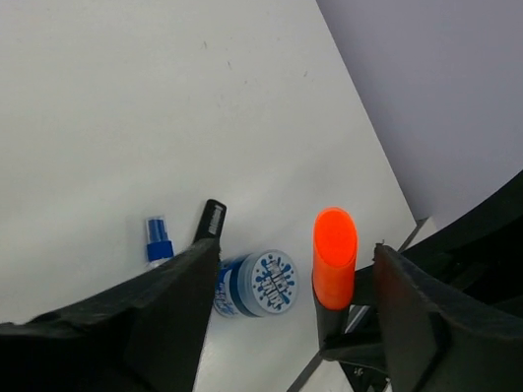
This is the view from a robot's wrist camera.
The span of the orange cap seen at column 334, row 228 from edge to edge is 1.4 centimeters.
Looking at the blue cap seen at column 159, row 243 and the orange cap seen at column 334, row 228, the camera sits closer to the orange cap.
A straight line from the orange cap seen at column 334, row 228 to the blue cap seen at column 159, row 243 would be 25.4 centimeters long.
